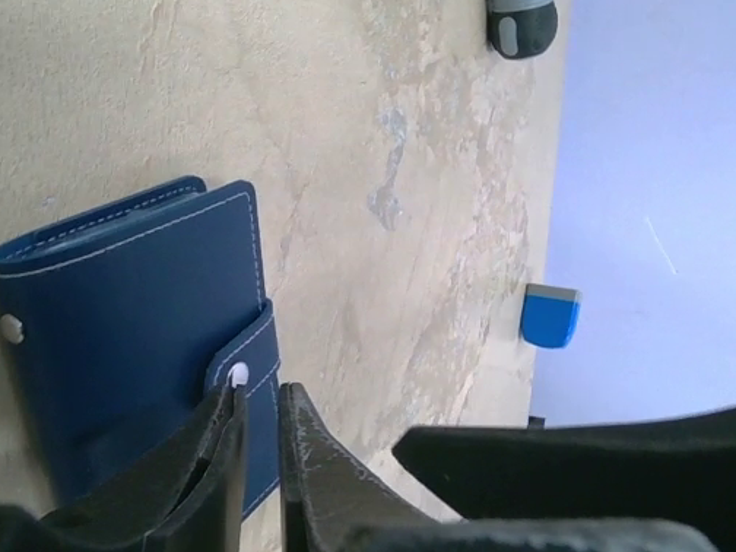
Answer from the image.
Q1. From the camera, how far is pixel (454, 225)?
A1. about 38.8 cm

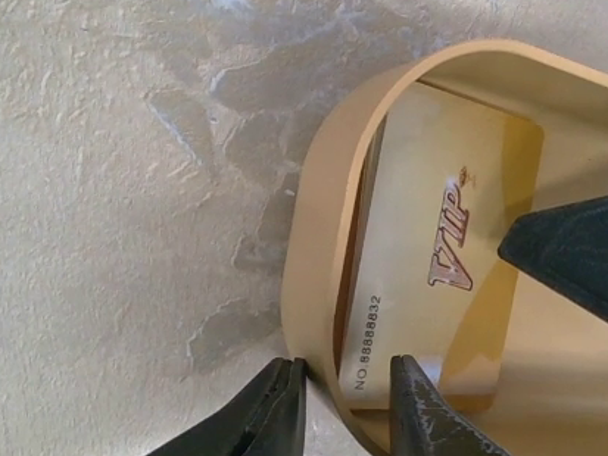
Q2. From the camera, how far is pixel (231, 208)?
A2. about 16.6 cm

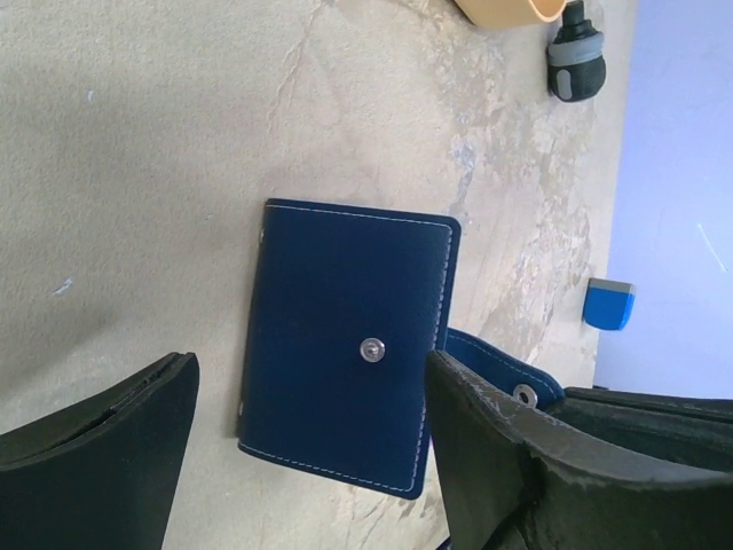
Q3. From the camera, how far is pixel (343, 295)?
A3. about 18.7 cm

